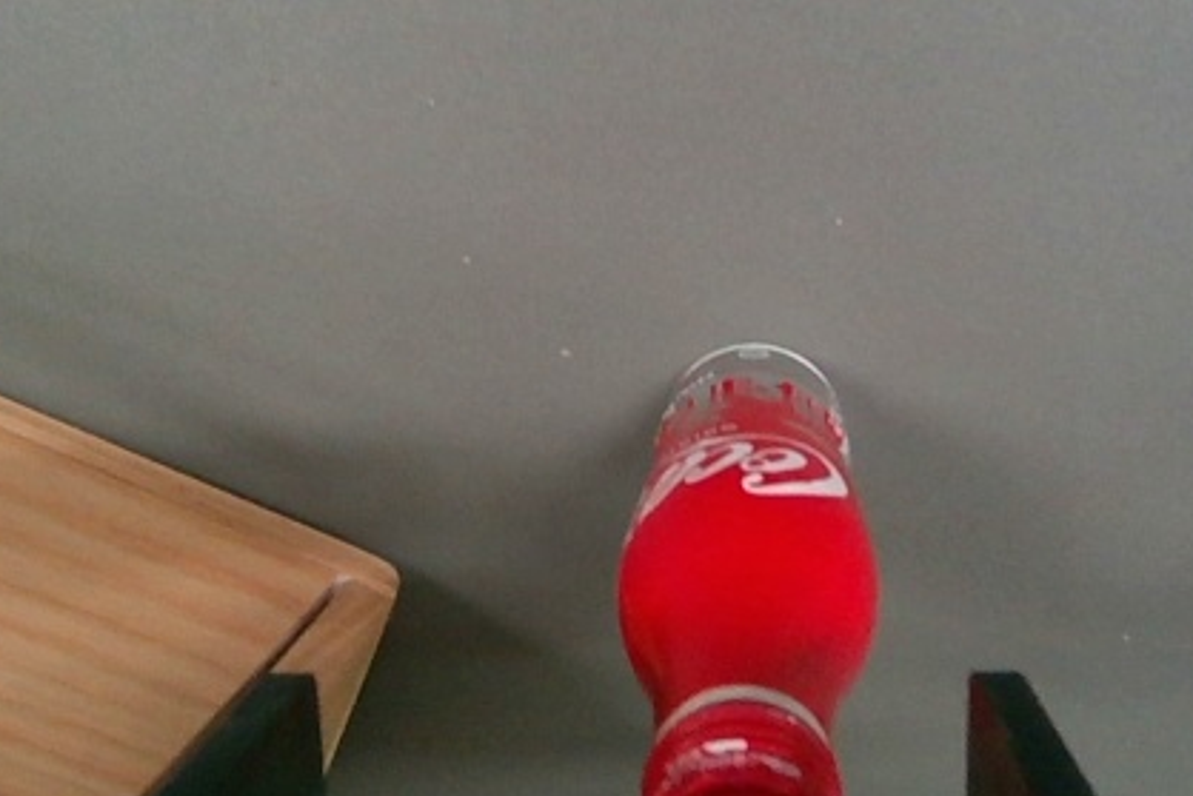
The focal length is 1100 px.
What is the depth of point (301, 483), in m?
0.334
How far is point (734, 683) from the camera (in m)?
0.178
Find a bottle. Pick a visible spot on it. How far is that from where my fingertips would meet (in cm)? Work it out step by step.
Where the fingertips would meet: pixel (632, 695), depth: about 15.5 cm
Bottle: pixel (746, 634), depth: about 18.6 cm
Ahead = object depth - fingertip depth = 18.6 - 15.5 = 3.1 cm
Right of the fingertips: about 1.7 cm
Down from the fingertips: about 0.0 cm
Straight-line distance = sqrt(ahead^2 + right^2 + down^2) = sqrt(3.1^2 + 1.7^2 + 0.0^2) = 3.5 cm
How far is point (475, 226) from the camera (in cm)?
31.6
